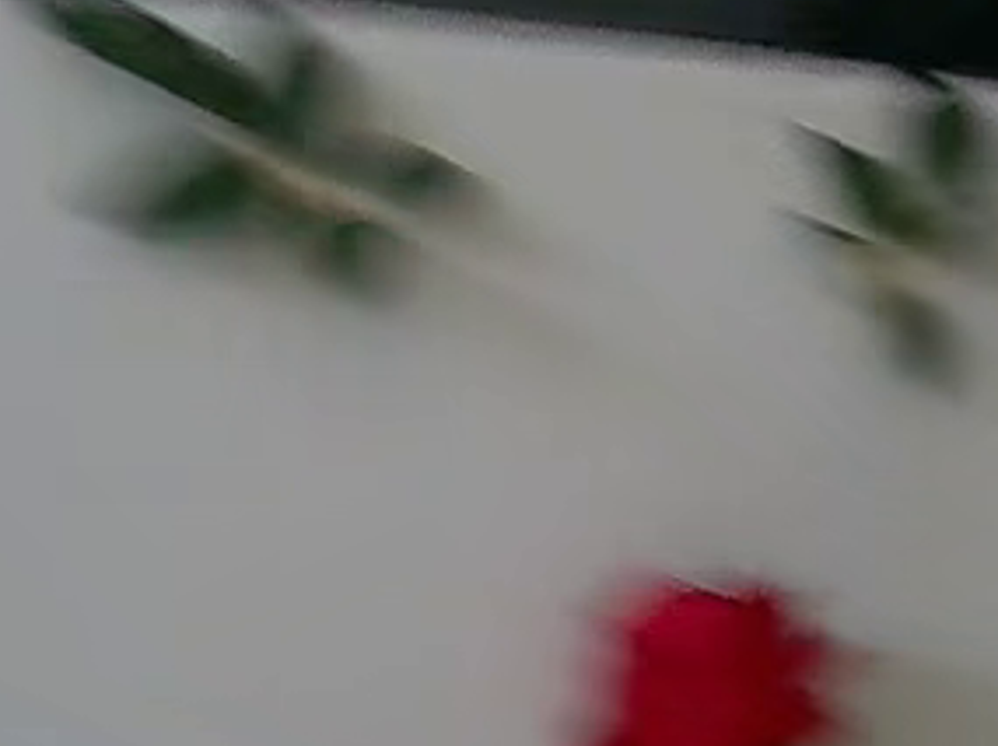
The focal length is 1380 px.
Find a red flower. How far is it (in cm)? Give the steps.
Pixel: (681, 681)
Edge pixels: (607, 684), (824, 684)
Apparent size = 824 − 607 = 217 px
Physical size ≈ 7.0 cm
Depth = focal length × physical size ÷ apparent size = 1380 × 7.0 ÷ 217 = 44.5 cm
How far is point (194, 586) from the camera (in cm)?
41.1
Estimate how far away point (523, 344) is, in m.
0.483
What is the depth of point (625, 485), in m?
0.488
